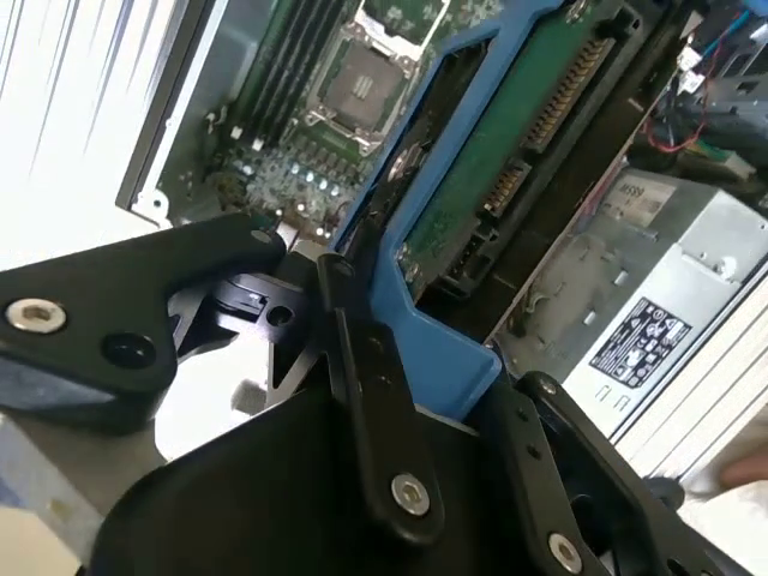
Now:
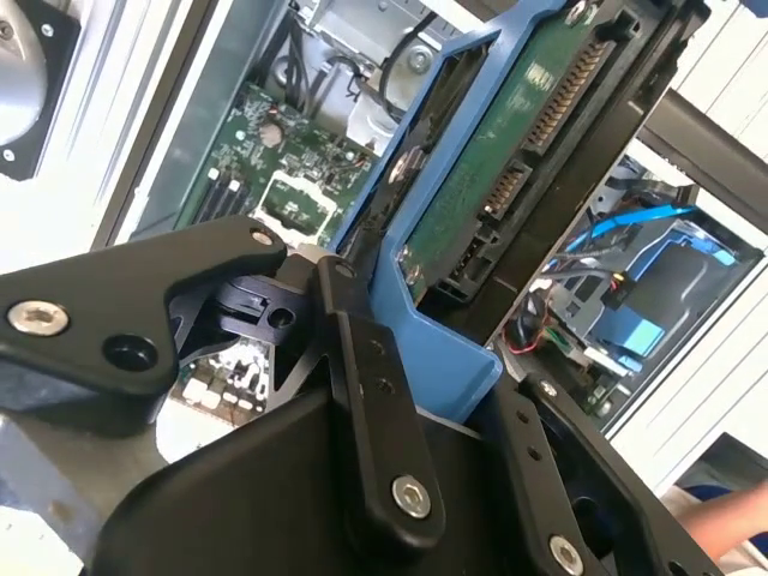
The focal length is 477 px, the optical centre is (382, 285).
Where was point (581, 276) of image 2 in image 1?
[751, 54]
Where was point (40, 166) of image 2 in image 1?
out of view
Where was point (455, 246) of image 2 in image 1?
moved
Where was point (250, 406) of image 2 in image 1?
hidden
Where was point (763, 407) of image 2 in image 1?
out of view
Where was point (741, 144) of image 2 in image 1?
out of view
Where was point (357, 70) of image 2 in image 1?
out of view
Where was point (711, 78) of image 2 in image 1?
out of view
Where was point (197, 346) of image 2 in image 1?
on the gripper
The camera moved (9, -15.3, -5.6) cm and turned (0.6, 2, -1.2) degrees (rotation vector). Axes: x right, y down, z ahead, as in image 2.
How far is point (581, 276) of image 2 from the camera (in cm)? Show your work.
Same point in image 1: (751, 54)
Lens distortion: small
Without the rotation = (751, 54) rotated by (-0.6, -2, 1.2) degrees = (728, 73)
Disparity in y = 73 - 276 = -203 px
Pixels from centre = 73 - 285 = -212 px
Depth = (focal length * move down - pixels from centre * move ahead) / disparity = (477 * (-15.3) - (-212) * (-5.6)) / (-203) = (-7298.1 - 1187.2) / (-203) = -8485.3 / (-203) = 41.8 cm
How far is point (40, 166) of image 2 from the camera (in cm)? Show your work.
Same point in image 1: out of view, so can't triangulate
Estimated depth ≈ 46.7 cm
